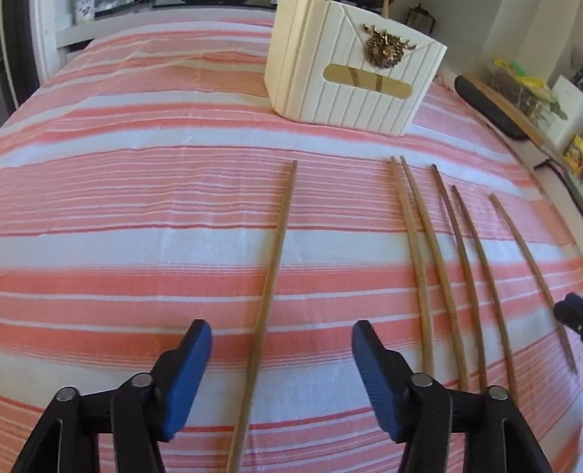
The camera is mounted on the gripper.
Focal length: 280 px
In this picture, how far from the camera is the white ribbed utensil holder at pixel (x=350, y=70)? Tell me briefly.
Answer:
It's about 21.4 centimeters away.
In this picture, how far from the camera is pixel (x=238, y=158)? Tell me briefly.
Answer:
It's about 19.9 centimeters away.
In this picture, how far from the camera is pixel (x=376, y=31)? Tell me briefly.
Answer:
It's about 18.1 centimeters away.
In this picture, how far from the camera is pixel (x=401, y=261)? Tell me briefly.
Answer:
It's about 17.1 centimeters away.
In this picture, how far from the camera is pixel (x=364, y=438)? Tell me briefly.
Answer:
It's about 10.0 centimeters away.
